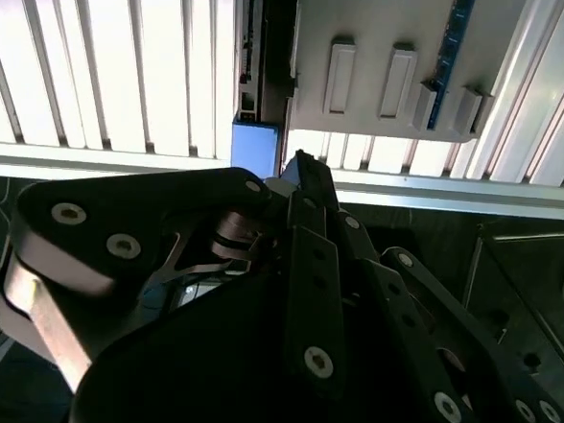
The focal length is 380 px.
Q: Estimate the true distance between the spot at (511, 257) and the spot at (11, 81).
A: around 1.43 m
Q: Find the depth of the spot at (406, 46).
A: around 0.29 m
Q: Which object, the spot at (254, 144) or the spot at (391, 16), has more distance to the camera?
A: the spot at (391, 16)
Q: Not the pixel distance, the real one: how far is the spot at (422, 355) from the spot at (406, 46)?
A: around 0.27 m
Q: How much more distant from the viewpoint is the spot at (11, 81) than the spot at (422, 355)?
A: around 0.24 m
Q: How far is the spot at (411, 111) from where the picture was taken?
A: around 0.31 m
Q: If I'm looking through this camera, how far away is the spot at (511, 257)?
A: around 1.29 m
